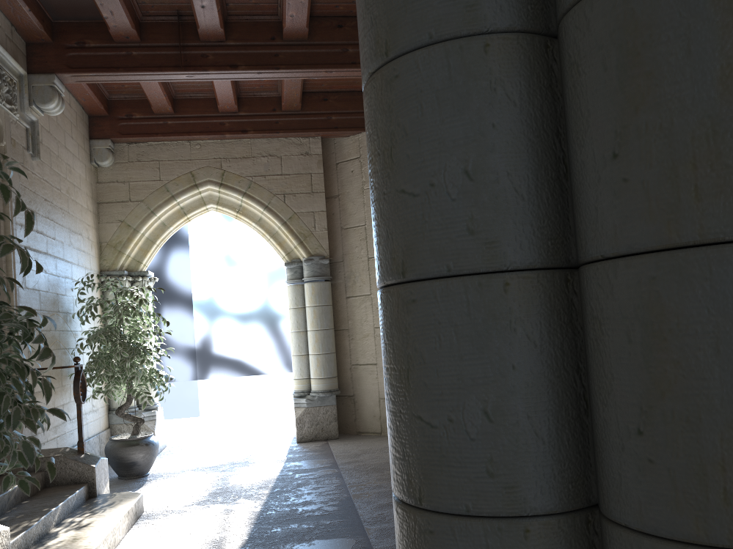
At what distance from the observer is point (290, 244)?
20.9ft

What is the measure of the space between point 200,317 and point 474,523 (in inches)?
300

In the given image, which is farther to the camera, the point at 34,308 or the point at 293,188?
the point at 293,188

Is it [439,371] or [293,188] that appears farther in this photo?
[293,188]

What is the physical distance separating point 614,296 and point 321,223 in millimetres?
5846

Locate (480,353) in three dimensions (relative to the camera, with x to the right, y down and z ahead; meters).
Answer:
(0.11, 0.08, 0.62)

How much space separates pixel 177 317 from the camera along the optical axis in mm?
7884

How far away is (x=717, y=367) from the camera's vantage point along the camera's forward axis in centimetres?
49

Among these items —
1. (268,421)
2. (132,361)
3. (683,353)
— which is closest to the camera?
(683,353)

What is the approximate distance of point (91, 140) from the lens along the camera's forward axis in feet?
19.6

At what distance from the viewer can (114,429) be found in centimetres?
587

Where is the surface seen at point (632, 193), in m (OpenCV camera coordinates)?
(0.22, -0.07, 0.54)

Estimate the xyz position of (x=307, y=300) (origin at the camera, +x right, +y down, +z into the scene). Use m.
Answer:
(-0.57, 0.26, 6.28)

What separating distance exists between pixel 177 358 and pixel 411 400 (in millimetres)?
7598

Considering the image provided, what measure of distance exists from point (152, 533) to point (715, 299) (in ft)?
11.7

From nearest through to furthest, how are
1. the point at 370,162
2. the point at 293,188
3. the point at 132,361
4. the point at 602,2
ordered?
1. the point at 602,2
2. the point at 370,162
3. the point at 132,361
4. the point at 293,188

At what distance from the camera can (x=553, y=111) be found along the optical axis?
0.65m

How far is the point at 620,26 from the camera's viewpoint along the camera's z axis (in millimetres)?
548

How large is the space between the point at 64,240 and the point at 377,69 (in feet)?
16.1

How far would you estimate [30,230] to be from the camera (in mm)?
1868

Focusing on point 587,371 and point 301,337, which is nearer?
point 587,371

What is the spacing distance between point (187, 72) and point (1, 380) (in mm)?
3334

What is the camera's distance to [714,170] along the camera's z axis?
0.50 m
